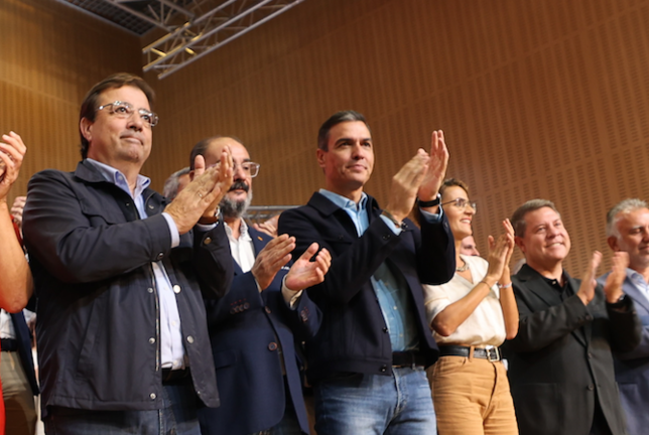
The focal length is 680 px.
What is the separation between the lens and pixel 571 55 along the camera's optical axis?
20.1 feet

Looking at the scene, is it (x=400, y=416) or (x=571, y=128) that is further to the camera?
(x=571, y=128)

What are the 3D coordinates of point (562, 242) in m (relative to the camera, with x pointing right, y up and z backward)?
(1.18, -0.12, -3.38)

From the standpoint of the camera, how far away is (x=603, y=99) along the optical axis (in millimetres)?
5910

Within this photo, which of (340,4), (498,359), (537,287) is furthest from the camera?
(340,4)

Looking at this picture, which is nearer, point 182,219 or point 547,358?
point 182,219

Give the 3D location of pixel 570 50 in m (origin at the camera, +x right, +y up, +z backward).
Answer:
(2.21, 1.50, -6.13)

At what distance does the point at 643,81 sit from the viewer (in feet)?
18.7

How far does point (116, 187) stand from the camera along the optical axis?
193cm

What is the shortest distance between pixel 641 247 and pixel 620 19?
10.1 feet

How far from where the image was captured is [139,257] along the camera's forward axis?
5.57 ft

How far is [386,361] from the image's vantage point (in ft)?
7.08

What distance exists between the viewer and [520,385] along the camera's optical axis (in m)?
3.09

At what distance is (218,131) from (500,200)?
148 inches

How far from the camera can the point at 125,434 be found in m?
1.61

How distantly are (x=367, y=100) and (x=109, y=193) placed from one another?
5.64 meters

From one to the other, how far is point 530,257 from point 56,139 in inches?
236

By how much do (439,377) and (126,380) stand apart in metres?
1.34

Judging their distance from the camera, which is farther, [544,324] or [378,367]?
[544,324]

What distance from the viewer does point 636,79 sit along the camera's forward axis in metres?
5.77

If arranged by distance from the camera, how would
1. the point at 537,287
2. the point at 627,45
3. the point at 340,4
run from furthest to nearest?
the point at 340,4
the point at 627,45
the point at 537,287

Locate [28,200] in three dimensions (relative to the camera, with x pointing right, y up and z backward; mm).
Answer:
(-784, 44, -1812)

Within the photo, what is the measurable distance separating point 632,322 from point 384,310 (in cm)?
151
